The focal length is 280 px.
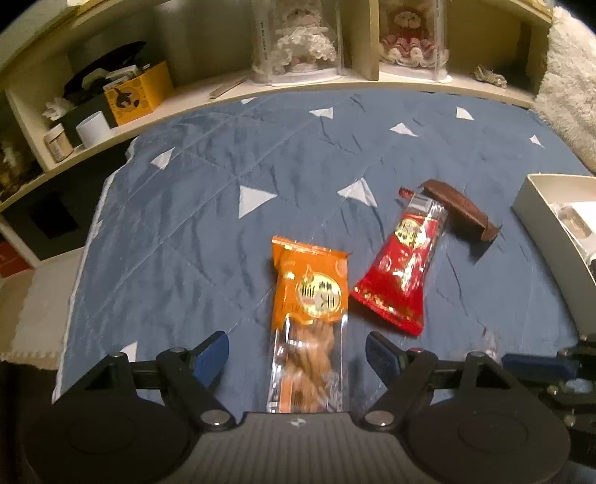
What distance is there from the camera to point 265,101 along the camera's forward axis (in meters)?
0.363

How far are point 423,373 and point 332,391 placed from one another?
71 mm

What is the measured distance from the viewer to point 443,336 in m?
0.178

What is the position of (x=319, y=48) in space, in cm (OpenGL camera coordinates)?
(3.8, 38.3, -36.2)

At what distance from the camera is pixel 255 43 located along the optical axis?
14.07 inches

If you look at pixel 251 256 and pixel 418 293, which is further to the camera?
pixel 251 256

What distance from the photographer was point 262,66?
0.390 meters

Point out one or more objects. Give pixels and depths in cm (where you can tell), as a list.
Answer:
- brown pouch (462, 207): 20.9 cm
- red pack (399, 275): 18.0 cm
- orange pack (308, 320): 16.0 cm
- white box (537, 216)

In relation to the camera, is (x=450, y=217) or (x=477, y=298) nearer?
(x=477, y=298)

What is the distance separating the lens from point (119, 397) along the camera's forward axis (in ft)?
0.211

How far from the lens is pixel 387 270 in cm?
18.3

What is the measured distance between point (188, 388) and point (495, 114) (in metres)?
0.582

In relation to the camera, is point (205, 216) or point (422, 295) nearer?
point (422, 295)

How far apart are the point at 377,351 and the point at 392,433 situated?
65mm

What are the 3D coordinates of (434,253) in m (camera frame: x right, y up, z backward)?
(0.114, 0.016, -0.211)

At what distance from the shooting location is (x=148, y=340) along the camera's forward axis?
0.577 ft

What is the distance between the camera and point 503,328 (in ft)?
0.582

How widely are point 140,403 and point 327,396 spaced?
10.2 cm
